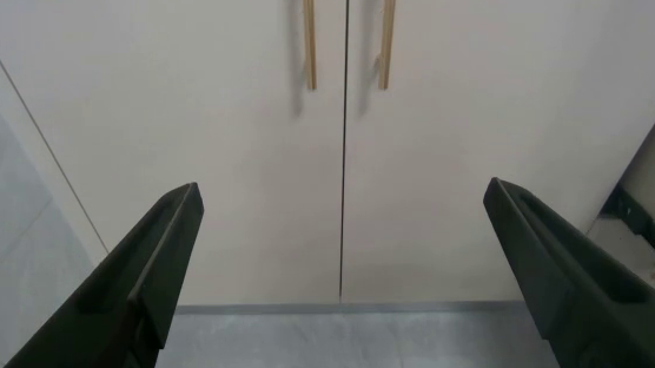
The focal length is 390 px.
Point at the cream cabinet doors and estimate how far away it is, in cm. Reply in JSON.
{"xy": [471, 148], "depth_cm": 51.4}
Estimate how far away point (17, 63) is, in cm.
44.0
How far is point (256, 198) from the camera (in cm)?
57.6
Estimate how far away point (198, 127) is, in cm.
49.5
